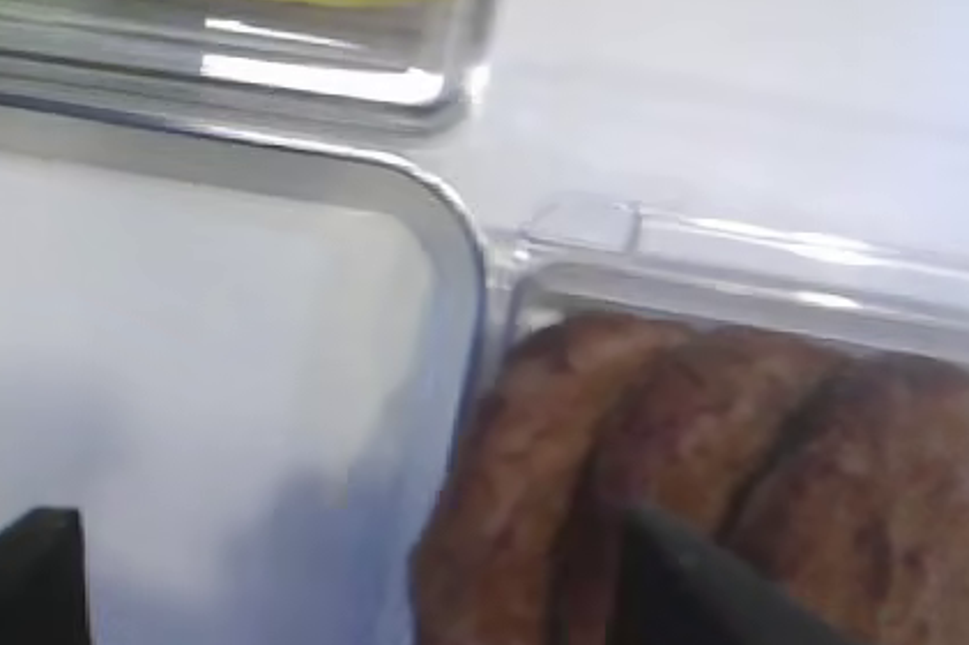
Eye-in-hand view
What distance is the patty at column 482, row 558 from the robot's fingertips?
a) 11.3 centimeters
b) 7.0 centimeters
b
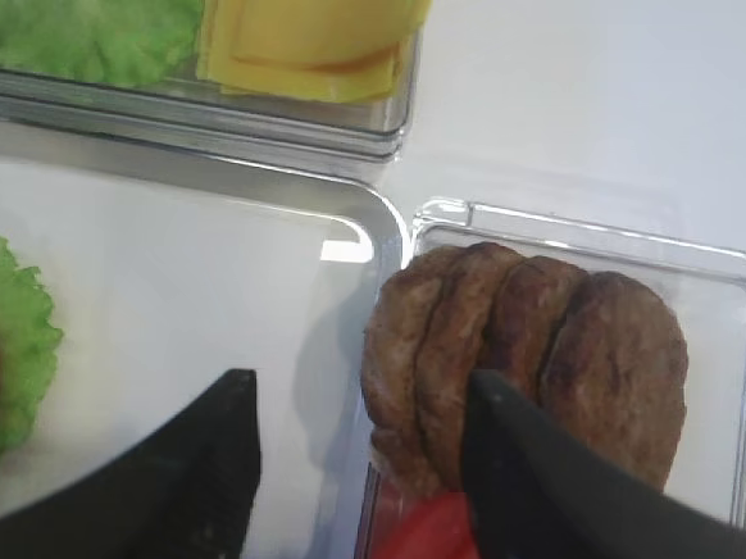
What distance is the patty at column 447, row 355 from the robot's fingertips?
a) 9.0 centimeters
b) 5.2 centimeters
a
